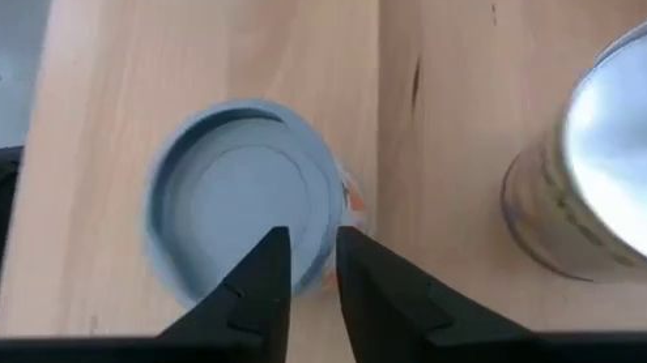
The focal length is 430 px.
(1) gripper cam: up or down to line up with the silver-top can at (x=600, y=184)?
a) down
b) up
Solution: b) up
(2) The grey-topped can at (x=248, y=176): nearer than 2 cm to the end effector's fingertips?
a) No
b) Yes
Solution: a) No
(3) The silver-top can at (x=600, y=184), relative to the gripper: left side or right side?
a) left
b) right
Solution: b) right
